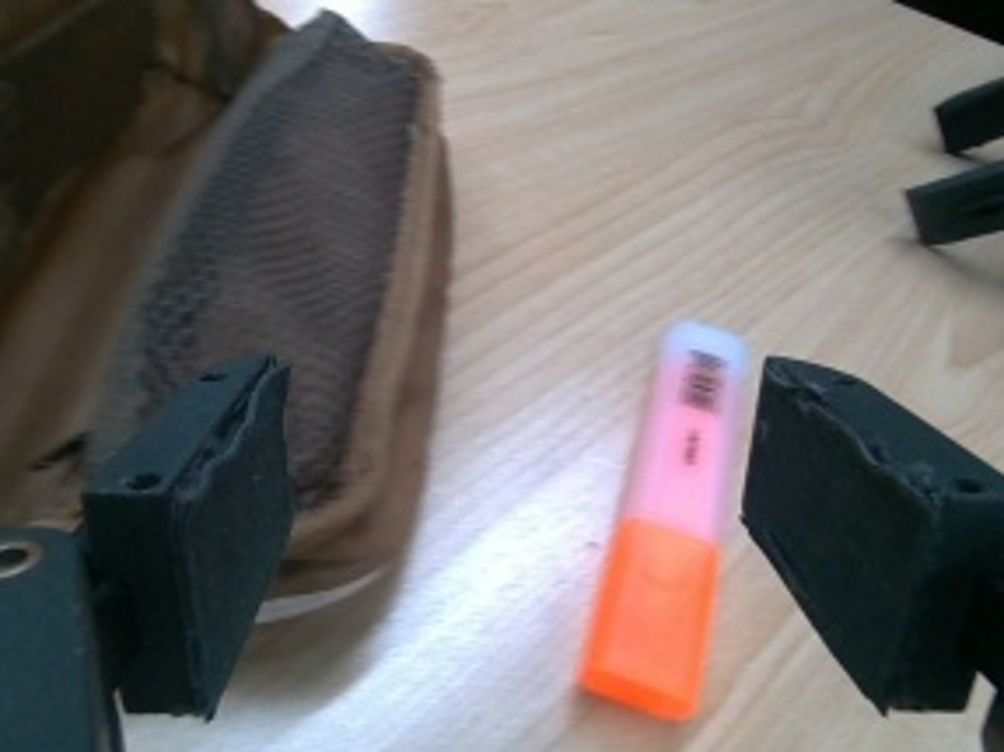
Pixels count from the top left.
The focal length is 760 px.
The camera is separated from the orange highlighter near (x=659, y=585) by 171 millimetres.
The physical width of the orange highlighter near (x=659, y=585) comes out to 23 millimetres.
